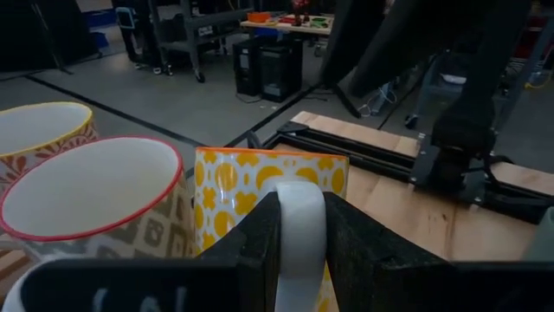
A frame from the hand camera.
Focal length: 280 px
distance from camera to the point at (380,289): 5.7 centimeters
distance from camera to the point at (303,74): 341.5 centimeters
distance from camera to the point at (471,252): 42.3 centimeters
